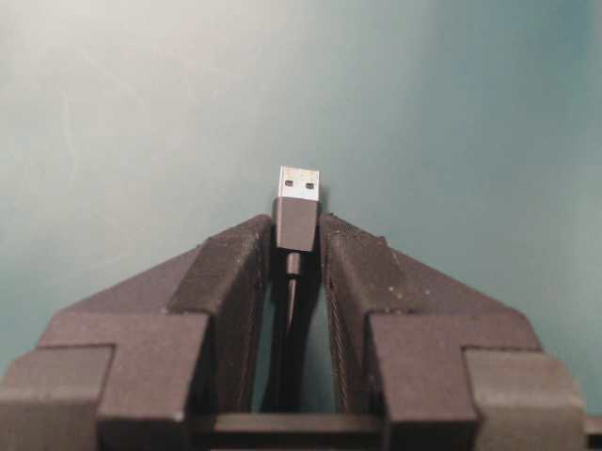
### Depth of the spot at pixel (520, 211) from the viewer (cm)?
around 15.9 centimetres

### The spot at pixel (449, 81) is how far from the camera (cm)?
around 17.7 centimetres

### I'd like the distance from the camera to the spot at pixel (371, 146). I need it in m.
around 0.168 metres

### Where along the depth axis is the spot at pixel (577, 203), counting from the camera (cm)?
around 16.1 centimetres

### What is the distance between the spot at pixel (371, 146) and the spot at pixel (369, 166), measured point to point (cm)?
around 0.7 centimetres

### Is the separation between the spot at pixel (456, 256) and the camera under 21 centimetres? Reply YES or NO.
YES

